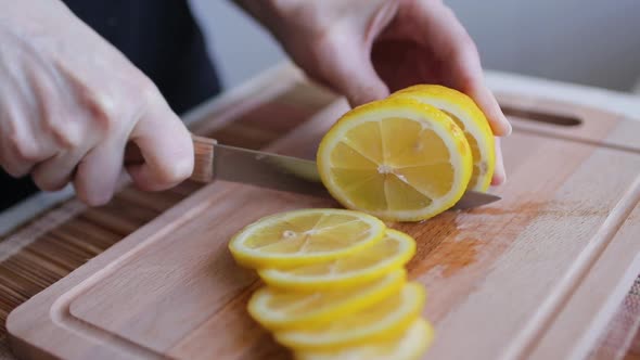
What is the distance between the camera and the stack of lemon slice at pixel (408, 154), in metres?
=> The camera is 0.47 metres from the stack of lemon slice at pixel (408, 154).
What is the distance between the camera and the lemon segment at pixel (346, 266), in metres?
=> The camera is 0.43 metres from the lemon segment at pixel (346, 266).
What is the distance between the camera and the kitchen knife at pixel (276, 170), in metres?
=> The camera is 0.51 metres from the kitchen knife at pixel (276, 170).
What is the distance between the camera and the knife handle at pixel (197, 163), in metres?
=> The camera is 0.50 metres from the knife handle at pixel (197, 163).
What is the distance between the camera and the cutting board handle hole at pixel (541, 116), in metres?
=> The camera is 0.58 metres from the cutting board handle hole at pixel (541, 116).
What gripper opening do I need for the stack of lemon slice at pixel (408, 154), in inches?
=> Probably around 2 inches.
